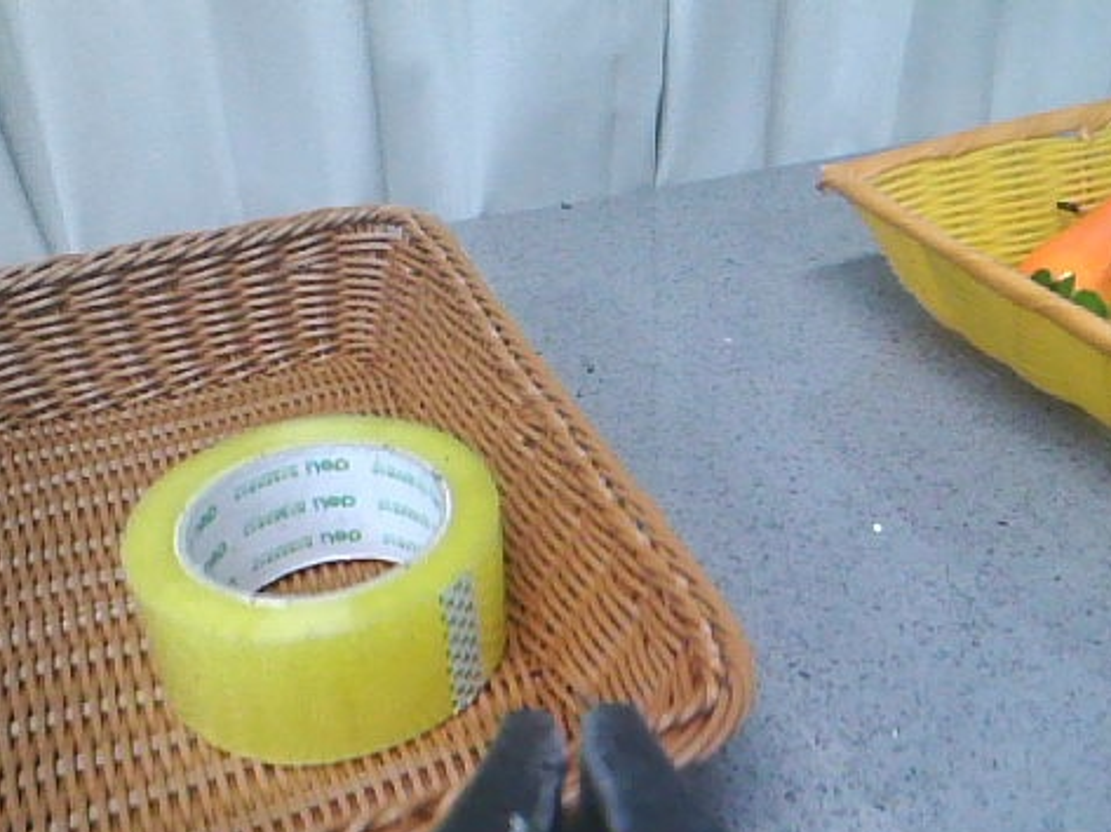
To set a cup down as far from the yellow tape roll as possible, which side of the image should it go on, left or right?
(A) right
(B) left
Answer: A
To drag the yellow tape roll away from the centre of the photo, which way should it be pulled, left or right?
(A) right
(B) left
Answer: B
